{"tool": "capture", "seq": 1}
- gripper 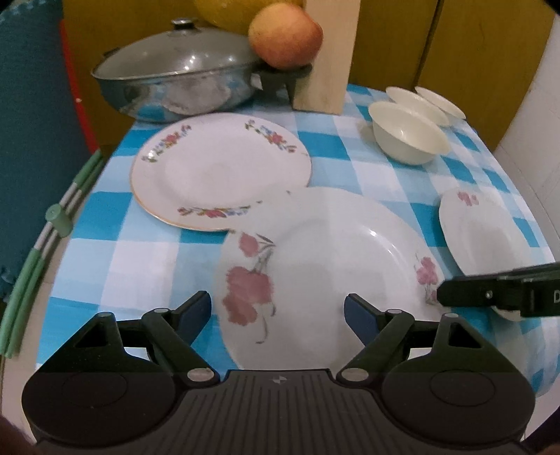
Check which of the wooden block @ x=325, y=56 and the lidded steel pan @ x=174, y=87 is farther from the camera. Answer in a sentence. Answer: It would be the wooden block.
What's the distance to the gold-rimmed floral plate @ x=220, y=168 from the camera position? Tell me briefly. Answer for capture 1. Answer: About 23.7cm.
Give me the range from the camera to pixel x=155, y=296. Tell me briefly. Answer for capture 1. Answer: Close to 16.4cm.
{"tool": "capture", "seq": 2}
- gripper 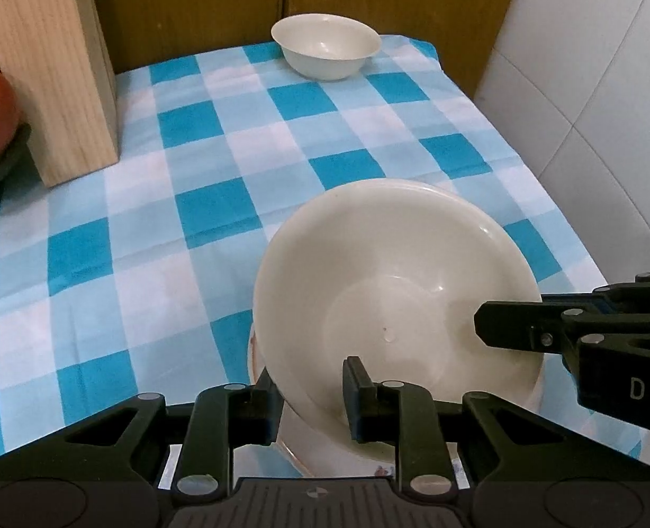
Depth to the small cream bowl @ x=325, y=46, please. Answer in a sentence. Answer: It's about 40.2cm away.
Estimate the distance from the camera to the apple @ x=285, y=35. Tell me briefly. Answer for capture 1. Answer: About 19.9cm.
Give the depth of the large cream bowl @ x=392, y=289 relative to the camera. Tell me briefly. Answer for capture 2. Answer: 18.0cm or so.
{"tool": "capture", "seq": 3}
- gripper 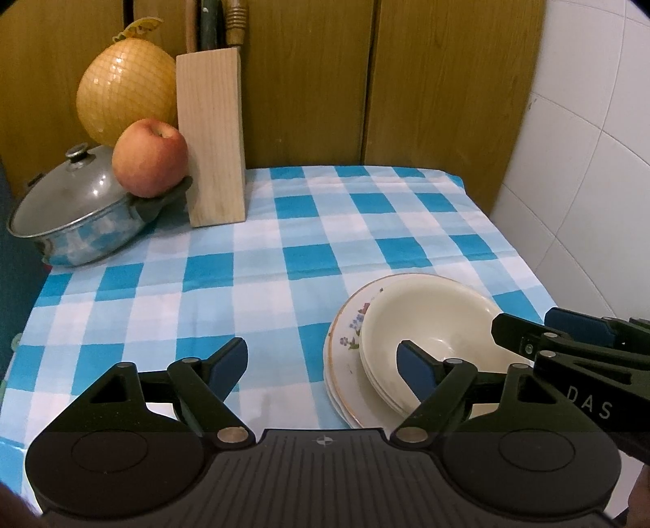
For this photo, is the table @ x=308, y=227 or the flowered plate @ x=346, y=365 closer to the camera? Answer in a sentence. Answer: The flowered plate is nearer.
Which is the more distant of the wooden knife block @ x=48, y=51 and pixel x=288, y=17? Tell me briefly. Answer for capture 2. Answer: Pixel x=288, y=17.
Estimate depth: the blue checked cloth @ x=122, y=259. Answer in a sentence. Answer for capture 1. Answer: The depth is 17.6cm.
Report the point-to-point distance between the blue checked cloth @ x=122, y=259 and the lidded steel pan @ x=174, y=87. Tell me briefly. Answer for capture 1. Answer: Best guess: 17.9cm.
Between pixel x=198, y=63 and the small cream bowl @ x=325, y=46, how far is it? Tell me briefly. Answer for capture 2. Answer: Straight line: 14.5cm.
